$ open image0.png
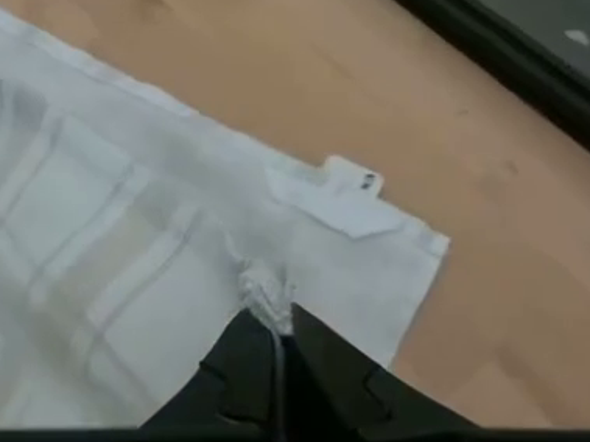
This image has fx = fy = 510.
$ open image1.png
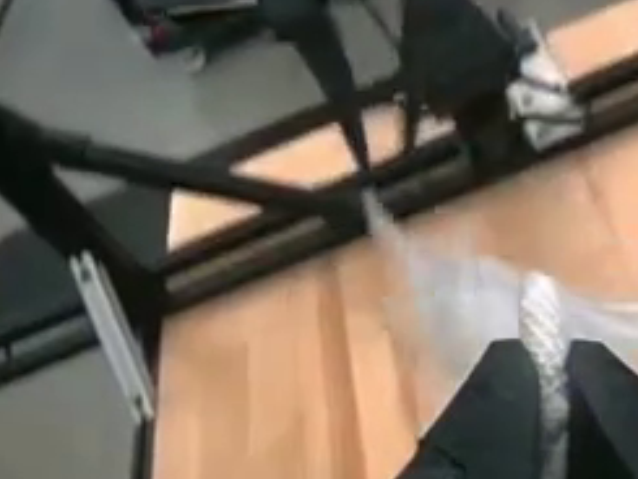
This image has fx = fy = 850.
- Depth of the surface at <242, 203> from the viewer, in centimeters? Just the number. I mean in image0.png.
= 28.9
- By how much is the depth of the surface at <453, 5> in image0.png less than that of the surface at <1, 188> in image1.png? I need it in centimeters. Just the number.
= 39.8
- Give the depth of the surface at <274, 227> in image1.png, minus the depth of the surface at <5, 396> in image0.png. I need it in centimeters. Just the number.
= 61.0
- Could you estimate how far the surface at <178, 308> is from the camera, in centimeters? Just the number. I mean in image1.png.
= 85.2
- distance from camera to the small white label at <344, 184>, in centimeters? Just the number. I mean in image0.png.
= 29.5
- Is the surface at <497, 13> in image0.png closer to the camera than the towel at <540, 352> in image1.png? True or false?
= False
